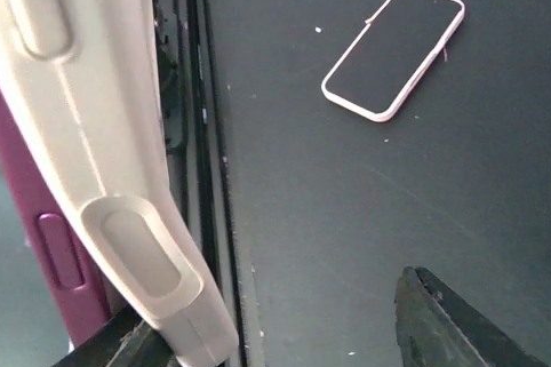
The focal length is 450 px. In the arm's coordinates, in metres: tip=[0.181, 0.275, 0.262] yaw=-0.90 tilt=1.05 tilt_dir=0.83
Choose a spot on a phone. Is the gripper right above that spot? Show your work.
Phone: at (375, 74)
Spot straight below the gripper: (296, 292)
Offset right in the image: about 0.015 m
Offset up in the image: about 0.250 m
Image right, in the arm's axes = (cos(yaw), sin(yaw)) = (cos(-0.90), sin(-0.90)) = (0.622, -0.783)
Image up, in the arm's axes = (-sin(yaw), cos(yaw)) = (0.783, 0.622)
Move = offset right * image right + offset up * image up = 0.015 * (0.622, -0.783) + 0.250 * (0.783, 0.622) = (0.205, 0.144) m
New position = tip + move = (0.181, 0.275) + (0.205, 0.144) = (0.386, 0.419) m
Length of the move = sqrt(0.205^2 + 0.144^2) = 0.251 m
Lined up (within 0.02 m)? 0.251 >= 0.02, so no
